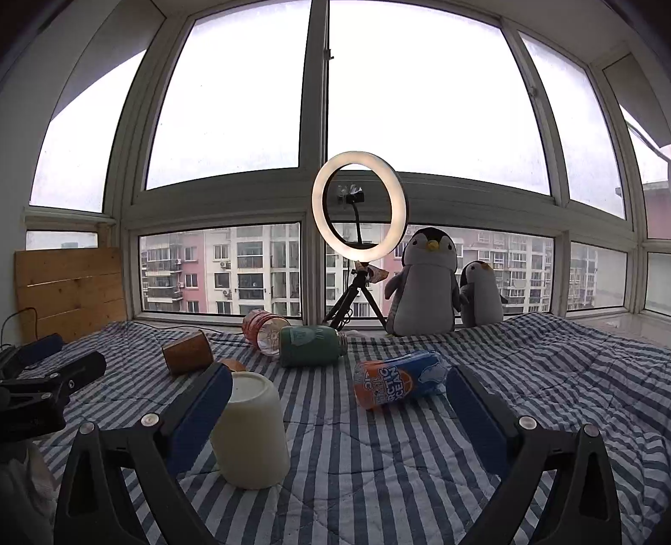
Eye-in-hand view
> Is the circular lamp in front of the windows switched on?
Yes, it is lit.
> How far away from the viewer does the spot at pixel x=476, y=404 sit? I need it in centimeters.
7.5 cm
> Which has the lower depth value, the spot at pixel x=312, y=444 or the cream cup at x=251, y=433?
The cream cup at x=251, y=433
> Quick one: depth of the blue-and-white striped quilt at x=379, y=463? I need it in centimeters.
21.0 cm
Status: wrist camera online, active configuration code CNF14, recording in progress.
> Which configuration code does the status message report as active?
CNF14
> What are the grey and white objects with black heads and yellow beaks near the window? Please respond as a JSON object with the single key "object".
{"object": "plush penguins"}
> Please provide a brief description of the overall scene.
Several containers rest on a striped cloth in front of a wide set of windows, with black gripper jaws visible in the foreground. Two soft toys and a lamp on a tripod stand near the glass, and a wooden board leans at the left. Apartment buildings can be seen outside beneath a bright, pale sky.
